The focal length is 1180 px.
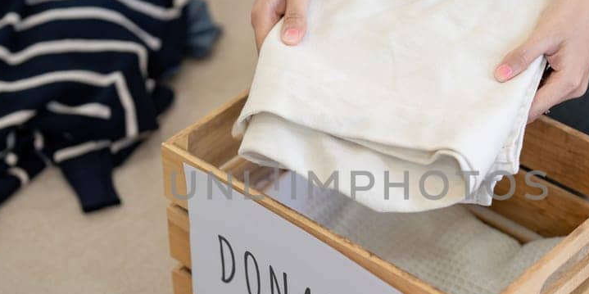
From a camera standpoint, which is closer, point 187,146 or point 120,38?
point 187,146

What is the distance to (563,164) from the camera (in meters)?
1.08

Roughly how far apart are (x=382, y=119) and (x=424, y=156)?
5 centimetres

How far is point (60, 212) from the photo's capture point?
4.32 feet

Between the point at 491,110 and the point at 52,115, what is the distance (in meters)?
0.63

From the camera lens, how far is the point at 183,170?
1.03 metres

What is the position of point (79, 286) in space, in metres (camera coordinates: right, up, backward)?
(-0.22, -0.14, -1.22)

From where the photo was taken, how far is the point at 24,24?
143cm

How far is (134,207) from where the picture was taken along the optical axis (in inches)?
51.9

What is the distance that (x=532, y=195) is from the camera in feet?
3.72

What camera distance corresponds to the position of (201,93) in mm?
1477

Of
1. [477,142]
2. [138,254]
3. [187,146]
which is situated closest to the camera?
[477,142]

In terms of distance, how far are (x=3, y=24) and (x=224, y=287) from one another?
527mm

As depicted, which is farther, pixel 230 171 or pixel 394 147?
pixel 230 171

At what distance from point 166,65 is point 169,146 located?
1.47ft

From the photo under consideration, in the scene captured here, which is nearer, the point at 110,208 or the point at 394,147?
the point at 394,147

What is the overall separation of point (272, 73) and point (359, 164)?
0.11 metres

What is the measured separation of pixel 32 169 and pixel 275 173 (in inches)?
13.3

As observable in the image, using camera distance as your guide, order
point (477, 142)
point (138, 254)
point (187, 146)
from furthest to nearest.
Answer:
point (138, 254)
point (187, 146)
point (477, 142)

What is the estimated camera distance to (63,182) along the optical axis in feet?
4.46

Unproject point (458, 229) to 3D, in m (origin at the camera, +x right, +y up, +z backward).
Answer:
(0.16, -0.08, -1.13)

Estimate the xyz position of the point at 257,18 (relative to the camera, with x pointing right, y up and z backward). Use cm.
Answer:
(-3, 11, -104)

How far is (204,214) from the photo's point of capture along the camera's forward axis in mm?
1029
